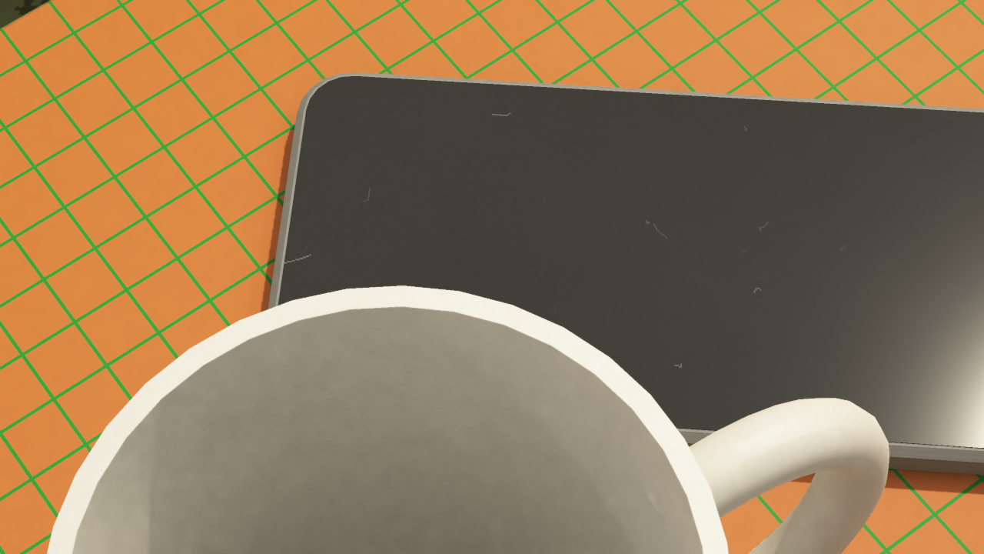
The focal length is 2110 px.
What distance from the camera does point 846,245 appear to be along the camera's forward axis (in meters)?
0.380

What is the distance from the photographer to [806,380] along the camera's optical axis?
368 millimetres

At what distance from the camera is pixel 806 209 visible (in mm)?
384

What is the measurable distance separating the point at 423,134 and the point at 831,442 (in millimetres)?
138

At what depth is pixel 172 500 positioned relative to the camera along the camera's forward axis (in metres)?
0.284

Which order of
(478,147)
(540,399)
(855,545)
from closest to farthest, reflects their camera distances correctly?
(540,399) < (855,545) < (478,147)

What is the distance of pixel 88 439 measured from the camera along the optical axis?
0.373 metres

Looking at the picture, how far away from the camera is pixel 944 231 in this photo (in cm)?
38.2

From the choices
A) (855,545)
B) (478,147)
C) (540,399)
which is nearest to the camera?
(540,399)

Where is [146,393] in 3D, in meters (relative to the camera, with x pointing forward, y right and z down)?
(0.263, -0.043, 0.015)

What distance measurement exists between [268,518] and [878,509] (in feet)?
0.369

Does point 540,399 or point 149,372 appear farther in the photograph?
point 149,372

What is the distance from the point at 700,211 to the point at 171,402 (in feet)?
0.476

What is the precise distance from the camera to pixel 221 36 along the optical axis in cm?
41.4

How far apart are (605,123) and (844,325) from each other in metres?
0.059

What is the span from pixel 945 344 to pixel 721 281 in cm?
4.1

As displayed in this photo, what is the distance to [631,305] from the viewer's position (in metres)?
0.375

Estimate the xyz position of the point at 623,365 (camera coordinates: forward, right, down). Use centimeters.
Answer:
(36.9, 2.3, 1.5)

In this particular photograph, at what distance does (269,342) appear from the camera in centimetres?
26.9

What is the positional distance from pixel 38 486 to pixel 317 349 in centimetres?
11.2

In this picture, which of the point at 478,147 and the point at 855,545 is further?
the point at 478,147

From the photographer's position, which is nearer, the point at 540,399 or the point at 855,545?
the point at 540,399

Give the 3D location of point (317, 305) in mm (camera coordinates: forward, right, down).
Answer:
(269, -22, 4)
